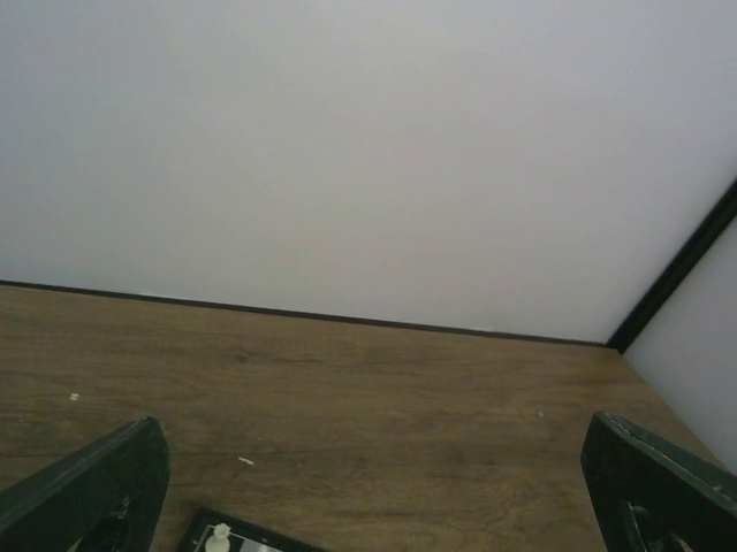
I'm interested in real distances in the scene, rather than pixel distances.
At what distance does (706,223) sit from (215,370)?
85.2 cm

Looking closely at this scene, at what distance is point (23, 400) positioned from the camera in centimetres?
42.4

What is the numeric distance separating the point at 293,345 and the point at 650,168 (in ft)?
2.020

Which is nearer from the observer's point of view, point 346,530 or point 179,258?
point 346,530

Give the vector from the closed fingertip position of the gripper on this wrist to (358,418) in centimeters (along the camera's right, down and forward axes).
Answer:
(-1.8, 13.1, 44.6)

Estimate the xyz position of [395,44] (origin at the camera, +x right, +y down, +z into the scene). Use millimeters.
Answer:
(26, -270, 513)

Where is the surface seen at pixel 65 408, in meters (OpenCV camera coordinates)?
(-0.298, 0.125, 0.431)

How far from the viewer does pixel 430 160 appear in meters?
0.608

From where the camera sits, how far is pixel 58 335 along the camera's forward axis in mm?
499

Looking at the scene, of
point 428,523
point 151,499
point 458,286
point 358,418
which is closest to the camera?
point 151,499

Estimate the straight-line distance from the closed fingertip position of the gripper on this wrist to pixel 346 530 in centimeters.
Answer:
38.4

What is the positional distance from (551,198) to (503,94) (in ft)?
0.633

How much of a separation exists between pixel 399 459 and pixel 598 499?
45.0 centimetres

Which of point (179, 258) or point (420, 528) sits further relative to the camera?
point (179, 258)

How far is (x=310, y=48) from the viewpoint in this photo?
495 mm

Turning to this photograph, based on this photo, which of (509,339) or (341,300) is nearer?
(341,300)

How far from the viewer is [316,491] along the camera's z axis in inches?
17.48

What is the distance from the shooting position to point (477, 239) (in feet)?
2.314

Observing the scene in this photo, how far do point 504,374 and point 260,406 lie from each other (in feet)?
1.276

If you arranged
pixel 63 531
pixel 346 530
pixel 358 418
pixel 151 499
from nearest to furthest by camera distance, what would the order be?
pixel 63 531, pixel 151 499, pixel 346 530, pixel 358 418

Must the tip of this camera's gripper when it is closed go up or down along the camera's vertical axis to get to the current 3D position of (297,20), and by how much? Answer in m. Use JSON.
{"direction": "up", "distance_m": 0.311}

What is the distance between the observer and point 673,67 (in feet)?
2.021

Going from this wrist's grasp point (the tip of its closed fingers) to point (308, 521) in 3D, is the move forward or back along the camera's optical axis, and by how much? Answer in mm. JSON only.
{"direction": "forward", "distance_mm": 322}

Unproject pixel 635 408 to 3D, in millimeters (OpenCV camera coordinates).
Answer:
(436, 215, 745)

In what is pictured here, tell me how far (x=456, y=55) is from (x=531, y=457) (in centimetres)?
51.0

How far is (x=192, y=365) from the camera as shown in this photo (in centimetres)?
52.6

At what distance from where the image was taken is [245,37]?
47.3 centimetres
